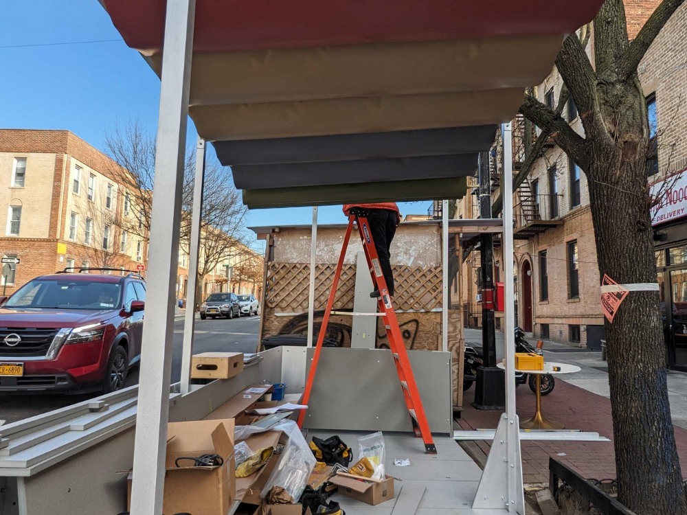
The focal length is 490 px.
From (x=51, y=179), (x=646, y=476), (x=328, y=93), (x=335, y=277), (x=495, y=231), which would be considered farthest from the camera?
(x=51, y=179)

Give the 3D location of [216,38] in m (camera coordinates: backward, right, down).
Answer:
(-1.52, -0.40, -0.69)

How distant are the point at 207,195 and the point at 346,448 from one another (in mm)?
21465

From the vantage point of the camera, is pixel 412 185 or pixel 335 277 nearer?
pixel 412 185

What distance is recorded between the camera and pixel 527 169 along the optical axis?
9992 millimetres

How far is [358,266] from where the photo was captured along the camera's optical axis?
6383 millimetres

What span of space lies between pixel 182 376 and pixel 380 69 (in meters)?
2.03

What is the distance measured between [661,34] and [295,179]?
37.6ft

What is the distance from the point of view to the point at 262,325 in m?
6.59

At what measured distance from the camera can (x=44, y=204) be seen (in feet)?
94.0

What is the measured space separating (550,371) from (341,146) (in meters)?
4.03

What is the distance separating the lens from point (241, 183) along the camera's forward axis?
311cm

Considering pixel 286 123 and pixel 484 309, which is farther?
pixel 484 309

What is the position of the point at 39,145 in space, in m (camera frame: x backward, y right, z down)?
(-29.23, -18.30, -6.76)

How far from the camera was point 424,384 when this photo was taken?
4.07 meters

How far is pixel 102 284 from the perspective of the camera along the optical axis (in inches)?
258

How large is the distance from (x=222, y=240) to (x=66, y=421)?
2575 cm

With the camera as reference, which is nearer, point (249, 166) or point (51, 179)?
point (249, 166)

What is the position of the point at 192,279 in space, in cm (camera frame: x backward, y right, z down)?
(-252, -78, 12)

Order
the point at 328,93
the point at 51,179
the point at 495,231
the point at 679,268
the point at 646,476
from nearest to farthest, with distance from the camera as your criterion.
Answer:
the point at 328,93 → the point at 646,476 → the point at 495,231 → the point at 679,268 → the point at 51,179

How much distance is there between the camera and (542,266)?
57.3ft

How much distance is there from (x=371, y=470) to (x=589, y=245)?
1308cm

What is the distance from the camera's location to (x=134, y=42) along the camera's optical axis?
4.93 ft
